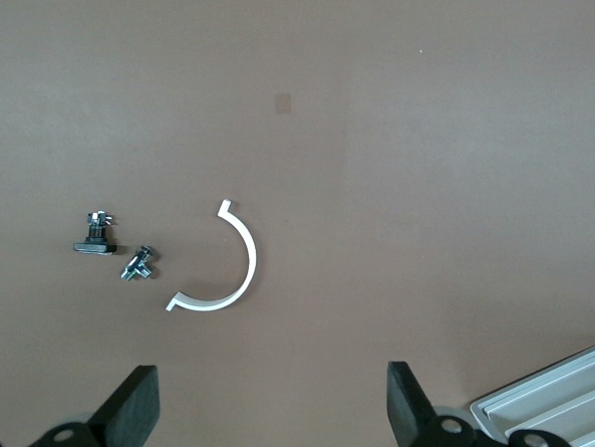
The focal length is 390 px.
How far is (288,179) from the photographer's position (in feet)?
1.934

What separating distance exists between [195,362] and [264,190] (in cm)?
30.1

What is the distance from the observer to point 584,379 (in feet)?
1.924

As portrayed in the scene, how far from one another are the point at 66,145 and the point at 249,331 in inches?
15.86

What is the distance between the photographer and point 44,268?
2.021ft

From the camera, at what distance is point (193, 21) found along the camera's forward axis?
564 mm

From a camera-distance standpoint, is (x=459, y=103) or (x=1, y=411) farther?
(x=1, y=411)

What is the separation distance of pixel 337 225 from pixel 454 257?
0.614ft

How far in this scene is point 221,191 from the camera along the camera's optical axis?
0.594 m

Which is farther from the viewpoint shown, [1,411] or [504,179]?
[1,411]

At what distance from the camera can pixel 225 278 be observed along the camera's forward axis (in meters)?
0.611

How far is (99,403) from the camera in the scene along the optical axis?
2.107 ft

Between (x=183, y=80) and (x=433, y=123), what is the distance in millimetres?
376

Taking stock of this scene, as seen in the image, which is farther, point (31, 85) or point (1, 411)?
point (1, 411)

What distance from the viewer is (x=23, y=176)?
0.598 m

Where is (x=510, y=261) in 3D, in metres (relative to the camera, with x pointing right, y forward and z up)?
(0.329, 0.596, -0.059)

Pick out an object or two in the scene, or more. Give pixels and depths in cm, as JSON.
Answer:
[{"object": "table", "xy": [273, 402], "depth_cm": 63.5}]

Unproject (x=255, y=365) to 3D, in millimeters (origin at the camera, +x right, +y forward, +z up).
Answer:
(-68, 628, -229)
